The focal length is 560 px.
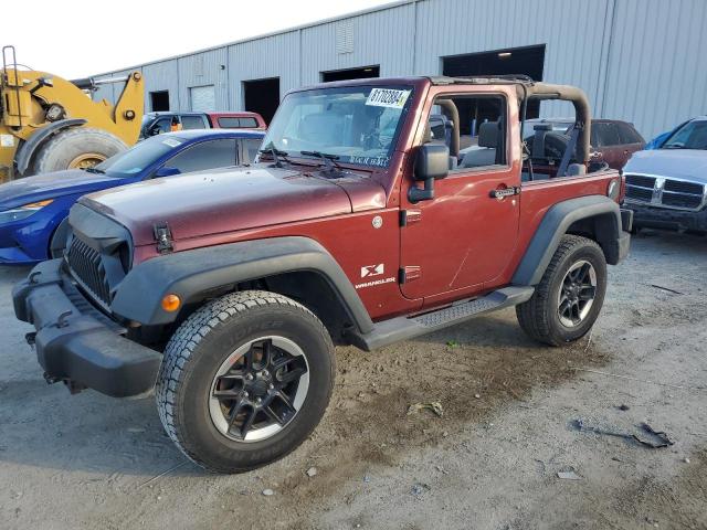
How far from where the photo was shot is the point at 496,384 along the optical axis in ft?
12.8

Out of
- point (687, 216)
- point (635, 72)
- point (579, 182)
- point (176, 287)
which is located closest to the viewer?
point (176, 287)

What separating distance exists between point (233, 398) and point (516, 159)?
2.45m

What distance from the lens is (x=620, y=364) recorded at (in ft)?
13.9

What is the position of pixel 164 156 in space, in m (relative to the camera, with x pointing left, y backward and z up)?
(2.05, -6.09, 1.18)

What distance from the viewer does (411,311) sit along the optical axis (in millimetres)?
3598

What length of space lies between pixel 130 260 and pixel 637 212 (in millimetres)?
7348

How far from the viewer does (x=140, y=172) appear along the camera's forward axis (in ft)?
19.5

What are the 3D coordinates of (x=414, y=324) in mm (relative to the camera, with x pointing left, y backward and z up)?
(-373, -3416, -359)

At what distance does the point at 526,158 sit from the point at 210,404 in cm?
327

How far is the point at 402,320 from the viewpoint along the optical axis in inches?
135

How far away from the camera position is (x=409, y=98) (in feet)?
11.1

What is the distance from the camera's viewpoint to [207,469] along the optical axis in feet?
9.16

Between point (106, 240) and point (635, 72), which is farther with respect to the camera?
point (635, 72)

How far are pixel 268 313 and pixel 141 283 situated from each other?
0.60 meters

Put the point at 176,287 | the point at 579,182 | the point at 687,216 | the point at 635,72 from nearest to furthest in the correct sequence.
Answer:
the point at 176,287, the point at 579,182, the point at 687,216, the point at 635,72

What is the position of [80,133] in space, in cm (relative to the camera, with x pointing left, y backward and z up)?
(401, -825, 194)

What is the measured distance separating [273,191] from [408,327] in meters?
1.13

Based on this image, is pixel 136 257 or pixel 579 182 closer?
pixel 136 257

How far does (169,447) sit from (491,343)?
2627mm

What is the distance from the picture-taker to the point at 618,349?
4512 mm

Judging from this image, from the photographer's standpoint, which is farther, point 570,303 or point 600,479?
point 570,303

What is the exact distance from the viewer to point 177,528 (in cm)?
252
